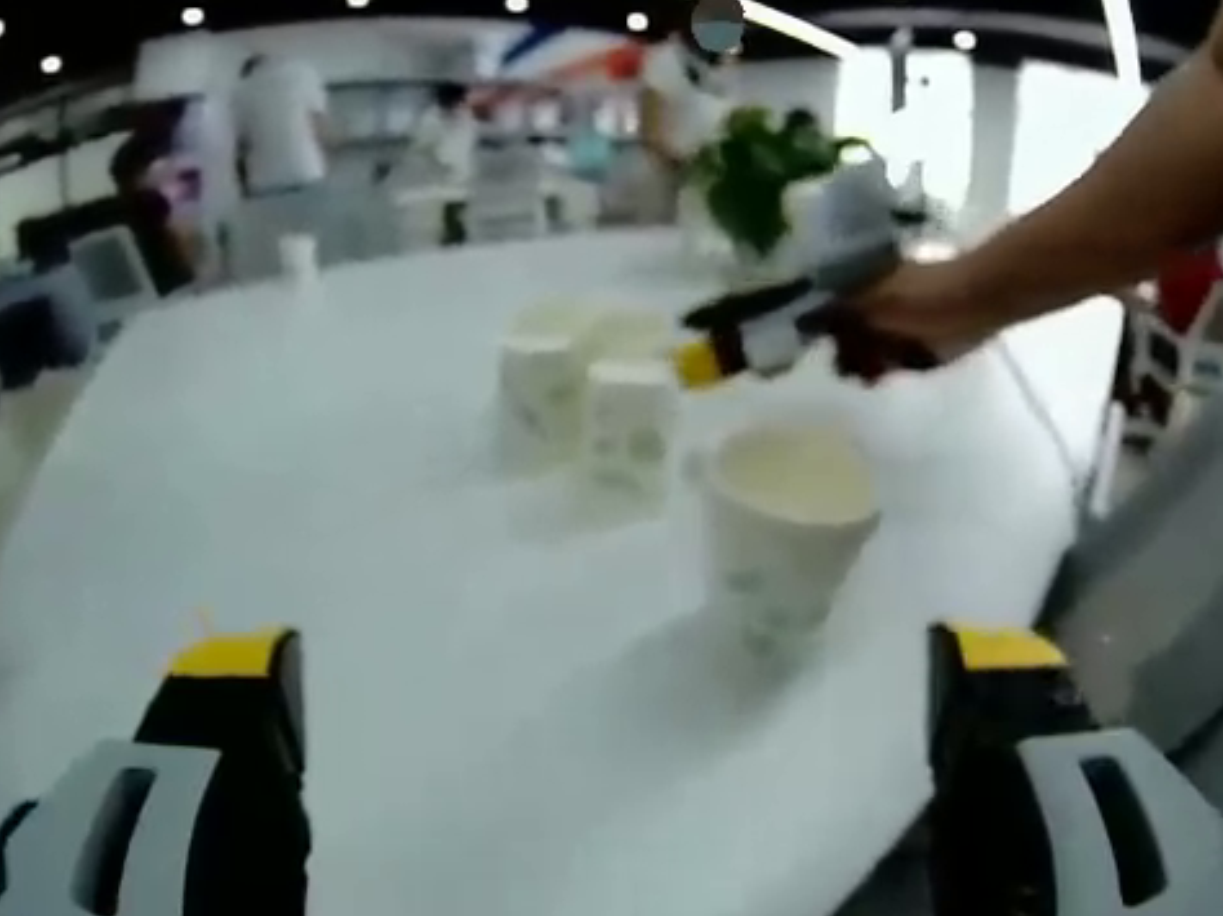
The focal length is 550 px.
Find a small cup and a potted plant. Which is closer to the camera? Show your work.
Small cup: pixel (628, 455), depth ≈ 31.4 cm
Potted plant: pixel (741, 171), depth ≈ 79.7 cm
Compare the depths: 31.4 < 79.7
Closer: small cup
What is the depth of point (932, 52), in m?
4.011
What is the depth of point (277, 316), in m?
0.719
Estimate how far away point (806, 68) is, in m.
5.127
